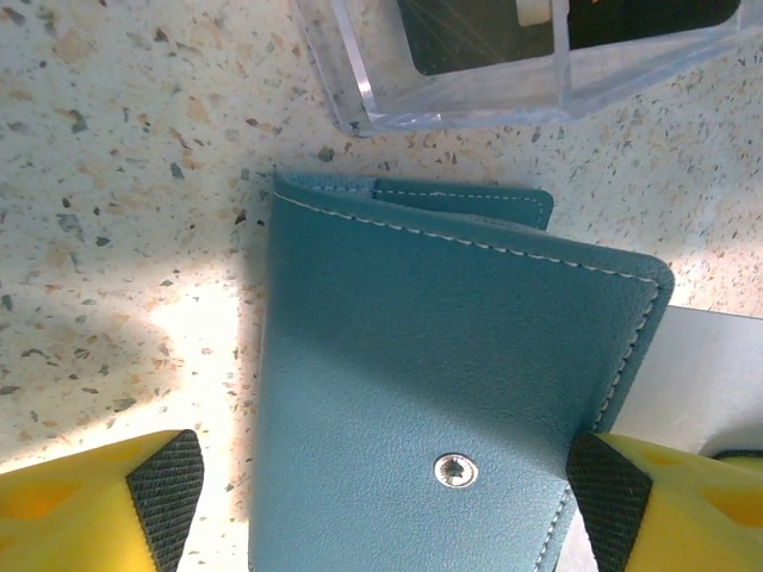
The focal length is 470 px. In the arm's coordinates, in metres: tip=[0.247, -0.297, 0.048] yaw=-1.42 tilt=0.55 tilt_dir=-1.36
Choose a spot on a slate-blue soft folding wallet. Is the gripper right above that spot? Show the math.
Slate-blue soft folding wallet: pixel (417, 358)
Spot straight below the gripper: (371, 435)
Gap right in the image ≈ 0.009 m
Gap up in the image ≈ 0.019 m
Image right, in the arm's axes = (cos(yaw), sin(yaw)) = (cos(-1.42), sin(-1.42)) = (0.150, -0.989)
Image up, in the arm's axes = (-sin(yaw), cos(yaw)) = (0.989, 0.150)
Move = gap right × image right + gap up × image up = 0.009 × (0.150, -0.989) + 0.019 × (0.989, 0.150) = (0.020, -0.006) m
New position = tip + move = (0.247, -0.297) + (0.020, -0.006) = (0.267, -0.303) m
Length of the move = √(0.020² + (-0.006)²) = 0.021 m
Lined up (within 0.02 m)? 0.021 ≥ 0.02, so no
